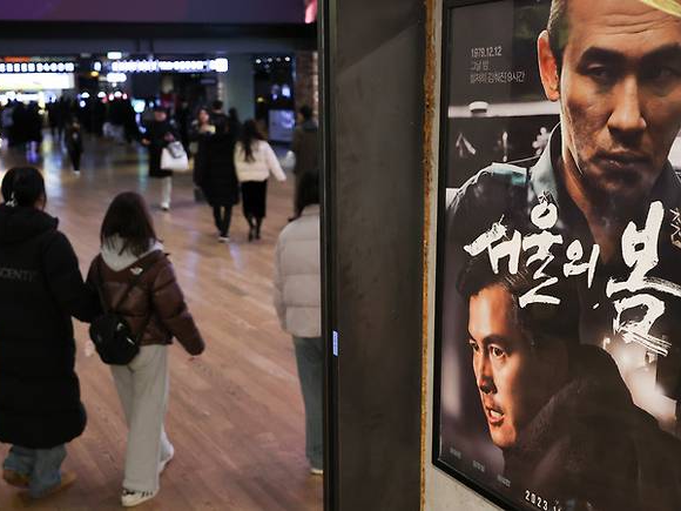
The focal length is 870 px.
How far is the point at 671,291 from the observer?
1703 millimetres

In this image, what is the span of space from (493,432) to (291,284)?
1.91 m

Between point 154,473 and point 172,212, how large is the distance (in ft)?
29.3

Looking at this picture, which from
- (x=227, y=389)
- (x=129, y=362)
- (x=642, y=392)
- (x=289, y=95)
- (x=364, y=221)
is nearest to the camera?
(x=642, y=392)

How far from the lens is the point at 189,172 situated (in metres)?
18.4

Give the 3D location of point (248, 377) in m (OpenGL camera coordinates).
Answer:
(-0.62, -0.82, -5.82)

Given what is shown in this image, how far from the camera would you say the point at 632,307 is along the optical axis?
180 centimetres

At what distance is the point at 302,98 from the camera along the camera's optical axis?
17.8 m

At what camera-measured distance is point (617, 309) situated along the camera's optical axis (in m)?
1.83

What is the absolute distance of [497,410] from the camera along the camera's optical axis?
2235 millimetres

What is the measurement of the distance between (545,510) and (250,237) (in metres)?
8.62

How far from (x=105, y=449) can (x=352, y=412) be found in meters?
2.87

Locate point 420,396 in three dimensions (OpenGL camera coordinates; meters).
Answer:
(0.23, -0.41, -2.53)

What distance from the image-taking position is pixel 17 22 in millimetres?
12967

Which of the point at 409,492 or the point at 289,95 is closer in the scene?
the point at 409,492

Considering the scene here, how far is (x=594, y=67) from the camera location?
1835 mm

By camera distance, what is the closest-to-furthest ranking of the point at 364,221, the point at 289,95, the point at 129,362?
the point at 364,221
the point at 129,362
the point at 289,95

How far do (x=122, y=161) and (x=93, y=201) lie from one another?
7.51m

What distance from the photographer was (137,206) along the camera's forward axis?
3.96 metres

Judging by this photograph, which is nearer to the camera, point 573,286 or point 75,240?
point 573,286

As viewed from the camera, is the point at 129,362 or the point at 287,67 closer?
the point at 129,362

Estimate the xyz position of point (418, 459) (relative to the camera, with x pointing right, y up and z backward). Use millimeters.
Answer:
(232, -606, -2580)

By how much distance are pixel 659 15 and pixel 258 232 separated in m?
9.15
